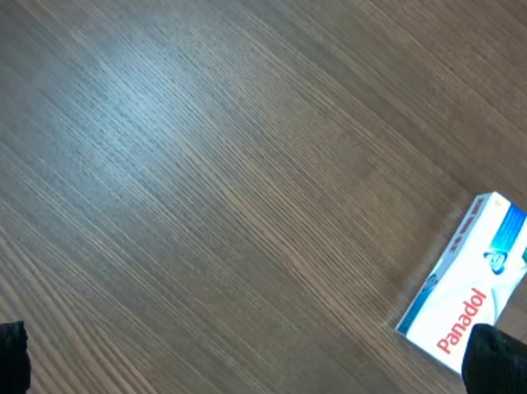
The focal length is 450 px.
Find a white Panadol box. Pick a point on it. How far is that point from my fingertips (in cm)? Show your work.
Where the fingertips would meet: pixel (243, 347), depth ≈ 9.5 cm
White Panadol box: pixel (497, 242), depth ≈ 30.9 cm
Ahead = object depth − fingertip depth = 30.9 − 9.5 = 21.4 cm
Right of the fingertips ≈ 17.1 cm
Down from the fingertips ≈ 0.5 cm
Distance = √(ahead² + right² + down²) = √(21.4² + 17.1² + 0.5²) = 27.4 cm
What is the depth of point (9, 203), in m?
0.314
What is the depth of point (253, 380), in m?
0.310
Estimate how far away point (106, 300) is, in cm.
31.0
